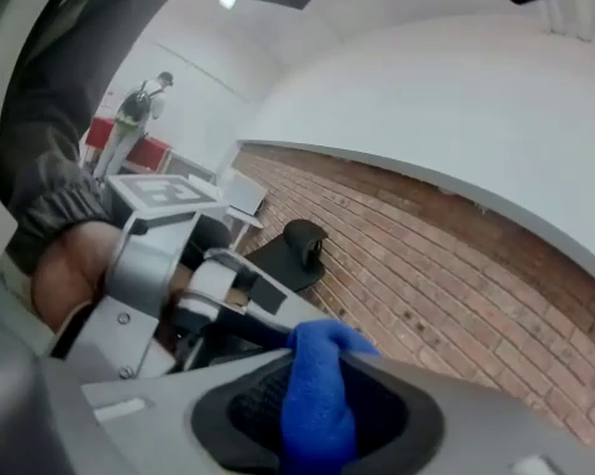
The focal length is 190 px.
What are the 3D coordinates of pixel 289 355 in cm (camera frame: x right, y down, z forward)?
(-0.6, 6.4, 9.0)

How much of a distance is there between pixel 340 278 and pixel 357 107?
96.6 centimetres

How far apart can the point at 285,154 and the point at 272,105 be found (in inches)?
48.63

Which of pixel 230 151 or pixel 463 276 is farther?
pixel 230 151

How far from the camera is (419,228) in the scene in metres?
0.627

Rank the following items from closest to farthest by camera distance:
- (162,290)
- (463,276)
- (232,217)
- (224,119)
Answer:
(162,290), (463,276), (232,217), (224,119)

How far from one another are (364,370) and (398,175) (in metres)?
0.902

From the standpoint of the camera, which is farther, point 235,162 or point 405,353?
point 235,162

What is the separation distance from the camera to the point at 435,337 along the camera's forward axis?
0.449 m

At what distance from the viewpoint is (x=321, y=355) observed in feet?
0.279

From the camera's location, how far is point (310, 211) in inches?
45.07

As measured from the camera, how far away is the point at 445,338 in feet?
1.397

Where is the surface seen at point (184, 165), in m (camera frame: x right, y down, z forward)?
(-1.865, -1.191, 2.845)

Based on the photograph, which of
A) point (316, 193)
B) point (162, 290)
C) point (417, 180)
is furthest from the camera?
point (316, 193)

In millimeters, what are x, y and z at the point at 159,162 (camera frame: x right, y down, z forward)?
(-1981, -1100, 2365)

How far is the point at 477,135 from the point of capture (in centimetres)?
42.3

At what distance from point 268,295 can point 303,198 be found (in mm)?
1188

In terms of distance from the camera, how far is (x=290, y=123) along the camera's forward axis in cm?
158.4

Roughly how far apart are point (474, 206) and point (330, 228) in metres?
0.663

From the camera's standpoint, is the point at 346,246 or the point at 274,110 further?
the point at 274,110

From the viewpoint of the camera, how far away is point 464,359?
356 mm

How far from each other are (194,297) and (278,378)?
6.2 centimetres

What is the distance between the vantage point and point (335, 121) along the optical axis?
1.069 metres
